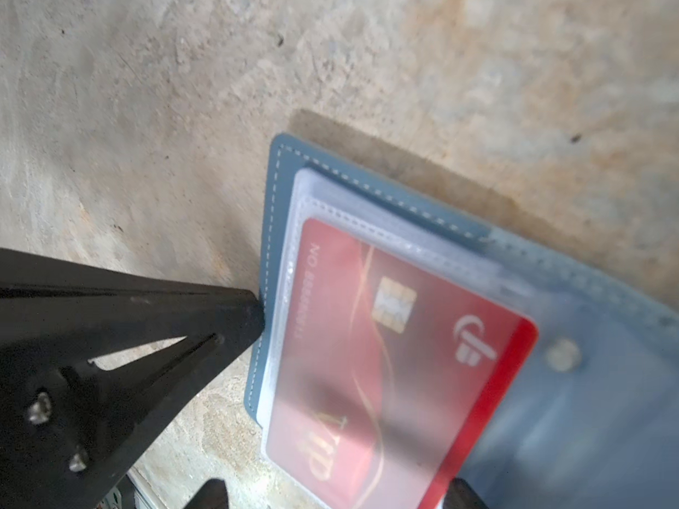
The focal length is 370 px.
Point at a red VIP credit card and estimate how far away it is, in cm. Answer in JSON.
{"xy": [403, 355], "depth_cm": 8.7}
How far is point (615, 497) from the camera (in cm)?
7.2
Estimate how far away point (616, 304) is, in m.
0.065
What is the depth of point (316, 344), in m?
0.101
